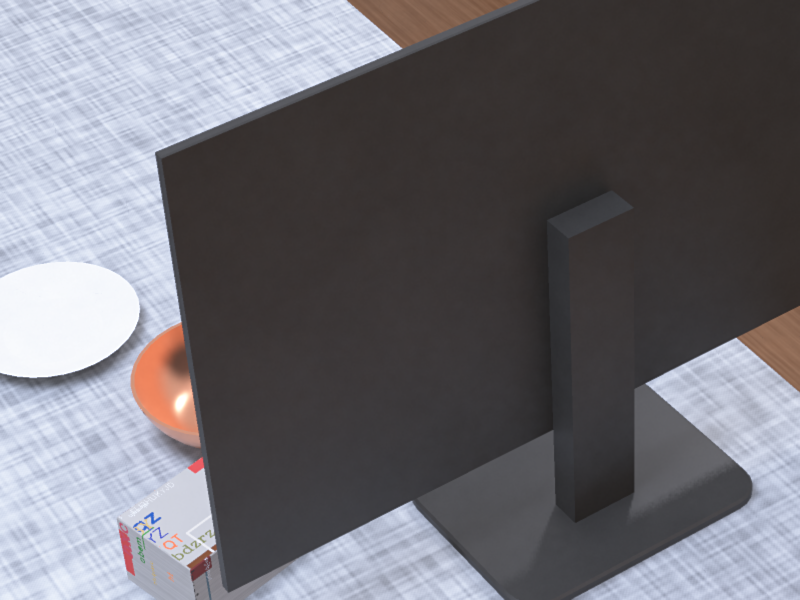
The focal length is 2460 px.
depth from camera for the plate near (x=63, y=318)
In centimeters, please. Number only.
206
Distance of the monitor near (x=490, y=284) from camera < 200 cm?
Yes
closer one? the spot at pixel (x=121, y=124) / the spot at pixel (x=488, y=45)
spot at pixel (x=488, y=45)
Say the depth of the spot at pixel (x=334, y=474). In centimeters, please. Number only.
169
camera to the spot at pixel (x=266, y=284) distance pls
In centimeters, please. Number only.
156
